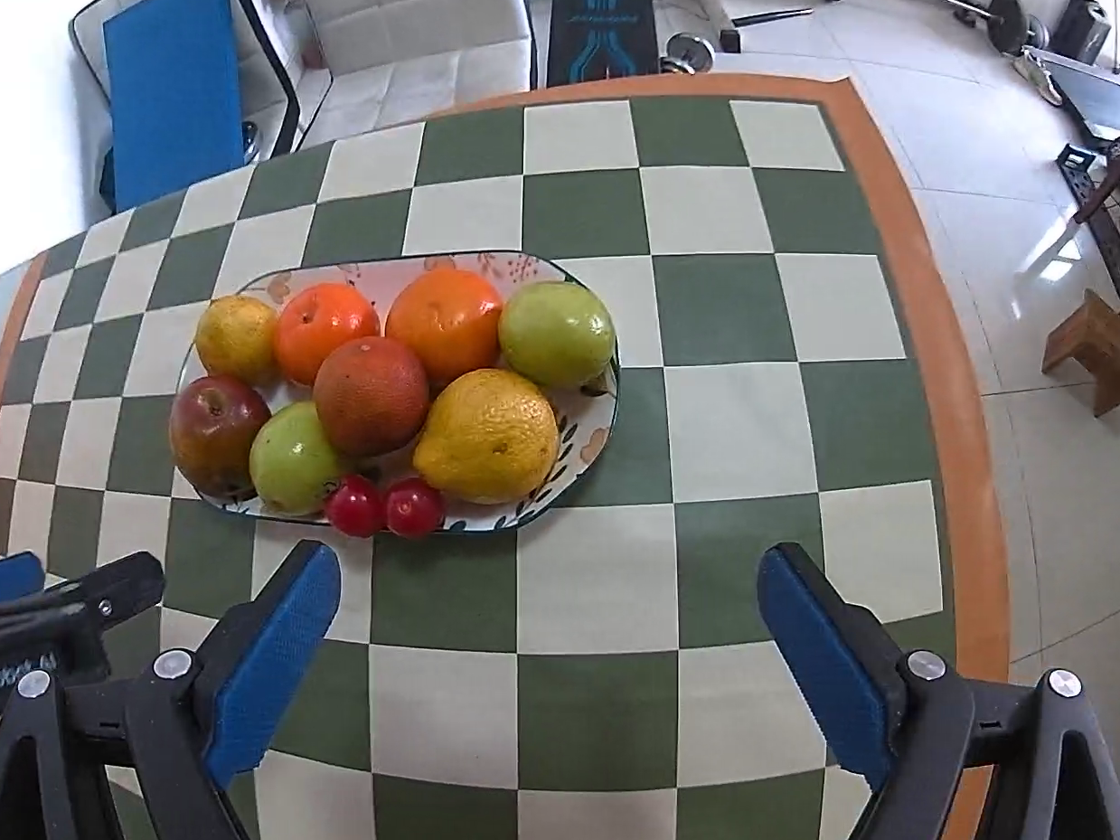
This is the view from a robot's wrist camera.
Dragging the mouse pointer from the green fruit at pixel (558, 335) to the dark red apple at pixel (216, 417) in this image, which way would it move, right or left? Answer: left
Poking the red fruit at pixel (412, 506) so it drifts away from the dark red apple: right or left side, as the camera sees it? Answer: left
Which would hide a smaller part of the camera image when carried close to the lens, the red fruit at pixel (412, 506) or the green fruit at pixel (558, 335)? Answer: the red fruit
